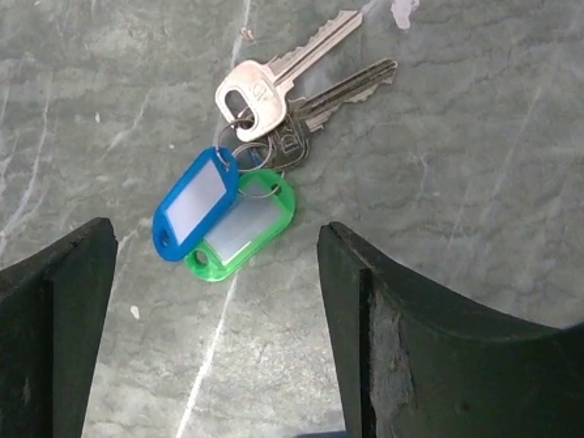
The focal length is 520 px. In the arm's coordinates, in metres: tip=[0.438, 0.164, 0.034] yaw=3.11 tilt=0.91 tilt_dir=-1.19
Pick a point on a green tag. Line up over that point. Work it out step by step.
Green tag: at (246, 228)
Going straight down, the gripper lands at: (257, 214)
Gap right in the image ≈ -0.004 m
Gap up in the image ≈ -0.004 m
Image right, in the arm's axes = (cos(yaw), sin(yaw)) = (cos(3.11), sin(3.11)) = (-1.000, 0.032)
Image up, in the arm's axes = (-sin(yaw), cos(yaw)) = (-0.032, -1.000)
Move = gap right × image right + gap up × image up = -0.004 × (-1.000, 0.032) + (-0.004) × (-0.032, -1.000) = (0.004, 0.004) m
Target = tip + move = (0.438, 0.164) + (0.004, 0.004) = (0.442, 0.168) m
Distance to move = √(0.004² + 0.004²) = 0.006 m
Lined up before the move (within 0.02 m)? 0.006 < 0.02, so yes
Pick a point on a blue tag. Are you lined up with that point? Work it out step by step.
Blue tag: at (195, 204)
Going straight down, the gripper lands at: (257, 214)
Gap right in the image ≈ -0.019 m
Gap up in the image ≈ 0.003 m
Image right, in the arm's axes = (cos(yaw), sin(yaw)) = (cos(3.11), sin(3.11)) = (-1.000, 0.032)
Image up, in the arm's axes = (-sin(yaw), cos(yaw)) = (-0.032, -1.000)
Move = gap right × image right + gap up × image up = -0.019 × (-1.000, 0.032) + 0.003 × (-0.032, -1.000) = (0.019, -0.004) m
Target = tip + move = (0.438, 0.164) + (0.019, -0.004) = (0.457, 0.160) m
Distance to move = √(0.019² + (-0.004)²) = 0.019 m
Lined up (within 0.02 m)? 0.019 < 0.02, so yes
